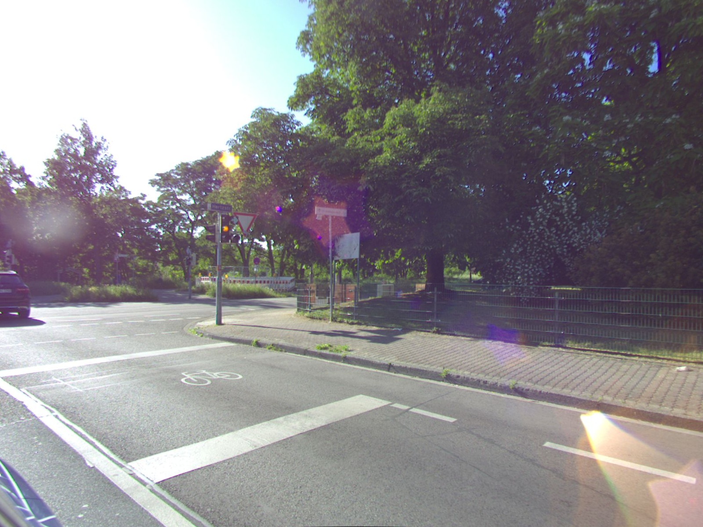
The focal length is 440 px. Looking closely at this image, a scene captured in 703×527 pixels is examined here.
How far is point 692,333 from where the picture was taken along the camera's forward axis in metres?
7.22

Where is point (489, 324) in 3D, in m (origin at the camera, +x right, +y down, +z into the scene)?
(2.90, 1.24, 9.15)

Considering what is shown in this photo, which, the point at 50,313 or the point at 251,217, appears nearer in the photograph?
the point at 251,217

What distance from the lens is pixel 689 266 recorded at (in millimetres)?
8382

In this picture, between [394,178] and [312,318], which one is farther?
[394,178]

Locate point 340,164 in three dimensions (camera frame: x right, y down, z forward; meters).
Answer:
(-0.34, -3.00, 13.66)

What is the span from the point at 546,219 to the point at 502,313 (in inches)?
122

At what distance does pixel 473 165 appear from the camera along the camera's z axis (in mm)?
13344

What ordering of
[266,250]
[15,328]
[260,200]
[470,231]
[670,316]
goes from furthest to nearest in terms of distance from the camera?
[266,250] → [260,200] → [470,231] → [15,328] → [670,316]

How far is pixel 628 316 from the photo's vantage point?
339 inches

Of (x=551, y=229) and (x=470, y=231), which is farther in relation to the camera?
(x=470, y=231)

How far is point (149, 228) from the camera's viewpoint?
159ft

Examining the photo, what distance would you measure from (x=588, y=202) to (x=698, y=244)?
3.06 metres

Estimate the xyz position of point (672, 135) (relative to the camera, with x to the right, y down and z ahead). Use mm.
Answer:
(7872, -3037, 10583)

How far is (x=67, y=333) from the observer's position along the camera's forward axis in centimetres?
953

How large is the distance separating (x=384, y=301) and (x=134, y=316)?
7.83m

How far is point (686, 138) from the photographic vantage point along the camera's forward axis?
34.6 ft

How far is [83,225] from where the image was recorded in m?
39.9

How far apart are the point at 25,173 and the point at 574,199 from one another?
41.9m

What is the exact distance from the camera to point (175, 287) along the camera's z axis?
1362 inches

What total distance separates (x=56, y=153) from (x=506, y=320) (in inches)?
1724

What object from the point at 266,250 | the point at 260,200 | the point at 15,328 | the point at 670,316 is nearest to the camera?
the point at 670,316

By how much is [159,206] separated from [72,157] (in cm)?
1049
